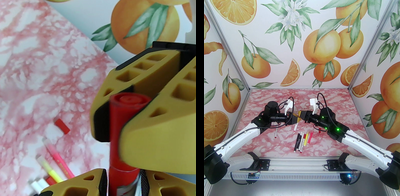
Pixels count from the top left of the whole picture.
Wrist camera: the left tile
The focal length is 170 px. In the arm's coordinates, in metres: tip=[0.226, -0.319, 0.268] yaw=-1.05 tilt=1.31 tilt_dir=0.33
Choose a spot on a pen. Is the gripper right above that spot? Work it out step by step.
Pen: at (122, 189)
Spot straight below the gripper: (114, 169)
Error right in the picture: about -0.005 m (as if seen from straight overhead; perspective puts the point's pixel right of the landing spot)
Error up in the picture: about -0.015 m
Picture right, in the arm's axes = (cos(yaw), sin(yaw)) = (cos(-1.05), sin(-1.05)) = (0.498, -0.867)
Picture up, in the arm's axes = (-sin(yaw), cos(yaw)) = (0.867, 0.498)
Move = error right * picture right + error up * picture up = -0.005 * (0.498, -0.867) + (-0.015) * (0.867, 0.498) = (-0.015, -0.003) m
Goal = tip + move = (0.226, -0.319) + (-0.015, -0.003) = (0.211, -0.322) m
Distance to move = sqrt((-0.015)^2 + (-0.003)^2) = 0.015 m
Lined up (within 0.02 m)? 0.015 < 0.02, so yes
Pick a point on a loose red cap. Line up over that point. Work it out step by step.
Loose red cap: at (62, 126)
Spot straight below the gripper: (114, 169)
Error right in the picture: about 0.035 m (as if seen from straight overhead; perspective puts the point's pixel left of the landing spot)
Error up in the picture: about 0.170 m
Picture right, in the arm's axes = (cos(yaw), sin(yaw)) = (cos(-1.05), sin(-1.05)) = (0.498, -0.867)
Picture up, in the arm's axes = (-sin(yaw), cos(yaw)) = (0.867, 0.498)
Move = error right * picture right + error up * picture up = 0.035 * (0.498, -0.867) + 0.170 * (0.867, 0.498) = (0.165, 0.054) m
Goal = tip + move = (0.226, -0.319) + (0.165, 0.054) = (0.391, -0.265) m
Distance to move = sqrt(0.165^2 + 0.054^2) = 0.174 m
Lined up to begin with (within 0.02 m)? 0.174 >= 0.02, so no
